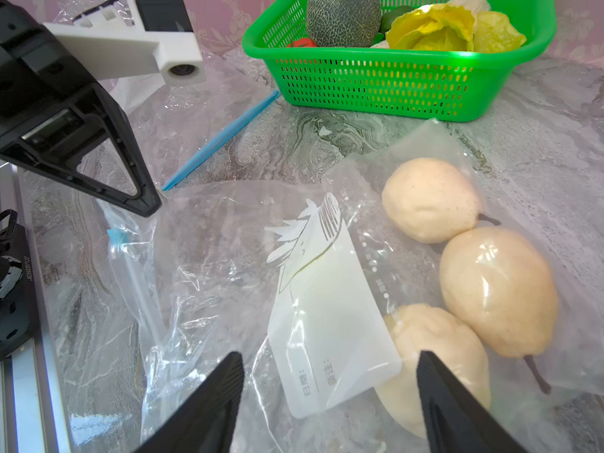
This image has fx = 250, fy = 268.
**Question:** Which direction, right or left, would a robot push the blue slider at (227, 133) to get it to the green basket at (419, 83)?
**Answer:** Right

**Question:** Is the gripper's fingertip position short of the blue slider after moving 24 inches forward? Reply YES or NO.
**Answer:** NO

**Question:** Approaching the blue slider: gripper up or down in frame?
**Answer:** Up

